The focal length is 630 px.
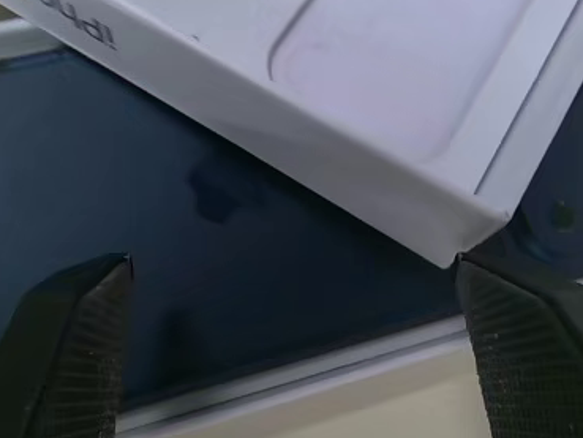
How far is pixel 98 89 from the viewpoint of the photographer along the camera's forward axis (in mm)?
134

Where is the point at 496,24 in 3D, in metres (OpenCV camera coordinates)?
(0.048, -0.046, 0.152)

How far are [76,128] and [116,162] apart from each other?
0.037 feet

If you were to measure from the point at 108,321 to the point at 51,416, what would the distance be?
23 mm

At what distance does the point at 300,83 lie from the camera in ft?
0.446

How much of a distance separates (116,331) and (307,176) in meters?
0.054

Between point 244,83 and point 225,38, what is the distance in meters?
0.031

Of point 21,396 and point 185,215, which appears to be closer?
point 21,396

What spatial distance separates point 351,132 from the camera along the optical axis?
108 millimetres

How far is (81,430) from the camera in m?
0.072

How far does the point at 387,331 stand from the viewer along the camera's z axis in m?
0.132

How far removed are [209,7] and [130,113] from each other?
30 mm

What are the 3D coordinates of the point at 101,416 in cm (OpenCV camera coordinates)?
(-2.5, 2.6, 8.0)

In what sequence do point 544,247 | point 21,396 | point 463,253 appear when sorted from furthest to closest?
point 544,247
point 463,253
point 21,396

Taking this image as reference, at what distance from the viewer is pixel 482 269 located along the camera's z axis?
95 mm

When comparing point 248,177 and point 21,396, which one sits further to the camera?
point 248,177

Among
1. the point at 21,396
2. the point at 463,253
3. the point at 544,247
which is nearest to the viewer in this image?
the point at 21,396

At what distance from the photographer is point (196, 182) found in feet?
0.435

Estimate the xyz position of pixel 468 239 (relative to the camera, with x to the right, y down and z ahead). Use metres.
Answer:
(0.032, 0.004, 0.117)

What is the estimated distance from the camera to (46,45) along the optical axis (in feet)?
0.451

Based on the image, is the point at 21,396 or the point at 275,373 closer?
the point at 21,396

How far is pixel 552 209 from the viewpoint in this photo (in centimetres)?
14.7
